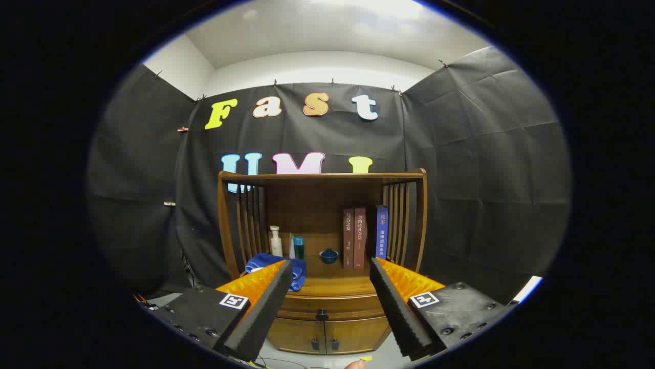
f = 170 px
What's nearer the camera in this picture, the countertop located at <332, 283> or the small blue lidded cup located at <329, 255>?
countertop
What's nearer the camera in this picture, the white bottle located at <276, 242> or the blue cloth located at <298, 272>?
blue cloth
What's nearer the camera in this picture, pixel <407, 288> or the teal box located at <297, 247>?
pixel <407, 288>
What's nearer the camera in this picture, pixel <269, 121> or pixel <405, 242>?
pixel <405, 242>
What's nearer the camera in this picture, pixel <397, 117> or the small dark knob located at <322, 314>?
small dark knob located at <322, 314>
How far back from the lens is pixel <400, 131> (millimeters)? Digits only.
1098
What's the distance to pixel <257, 154> from the camera position (millimeters)? Digits only.
1008
I'd like to know the distance between the blue cloth located at <298, 272> and the white bottle located at <276, 242>. [millimeters] Digits only.
190
